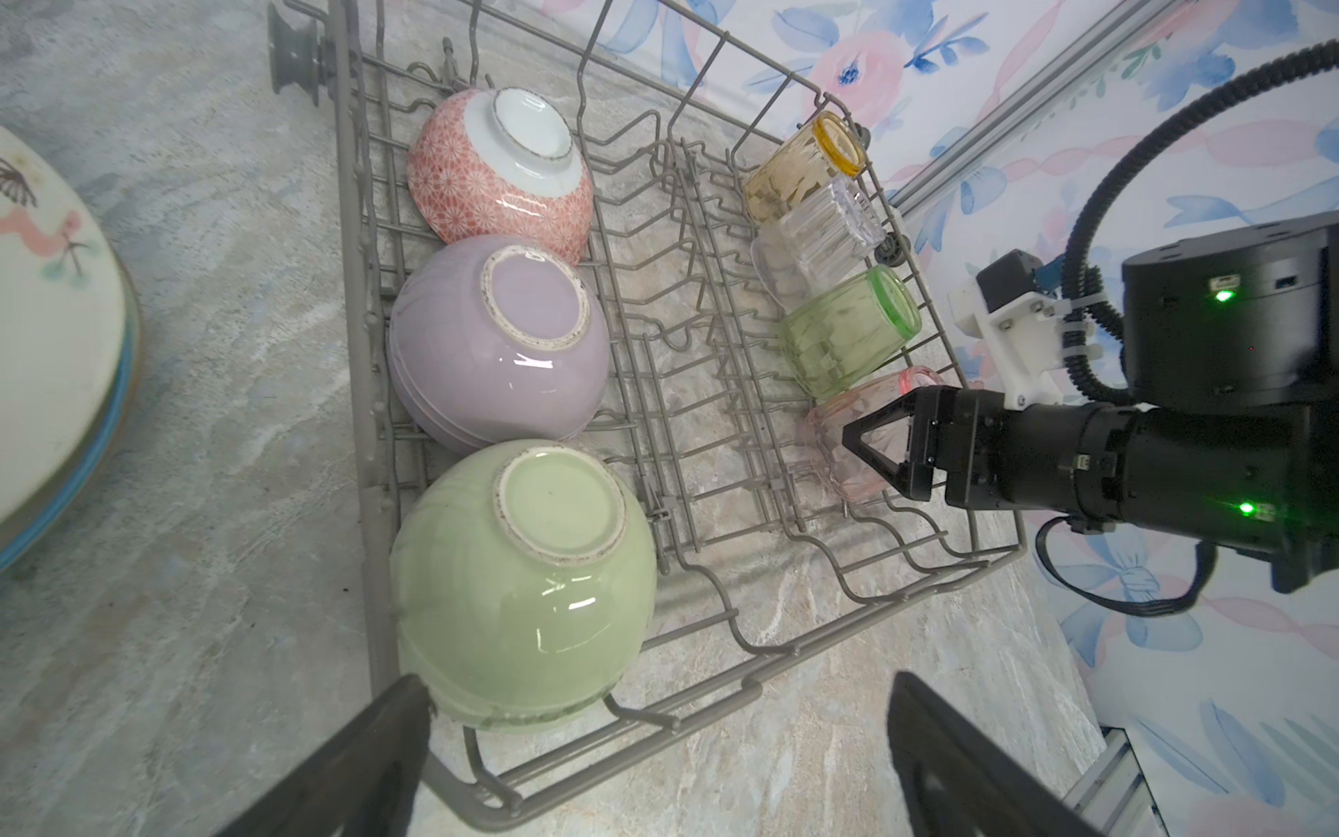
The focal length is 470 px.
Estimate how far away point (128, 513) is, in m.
0.177
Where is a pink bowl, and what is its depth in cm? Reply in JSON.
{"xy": [499, 166], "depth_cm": 25.7}
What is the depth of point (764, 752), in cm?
28.8
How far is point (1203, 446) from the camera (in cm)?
20.6
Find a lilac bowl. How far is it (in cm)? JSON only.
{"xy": [499, 340], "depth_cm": 20.3}
